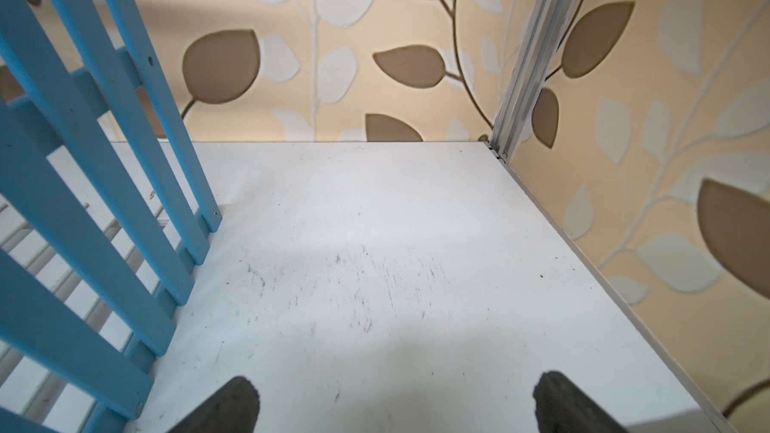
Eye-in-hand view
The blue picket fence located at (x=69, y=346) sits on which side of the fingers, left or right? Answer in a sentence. To reach the blue picket fence located at (x=69, y=346), the hand has to go left.
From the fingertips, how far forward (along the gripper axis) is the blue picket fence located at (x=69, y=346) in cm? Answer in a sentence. Along the gripper's pointing direction, the blue picket fence located at (x=69, y=346) lies ahead of the fingertips by 3.0 cm.
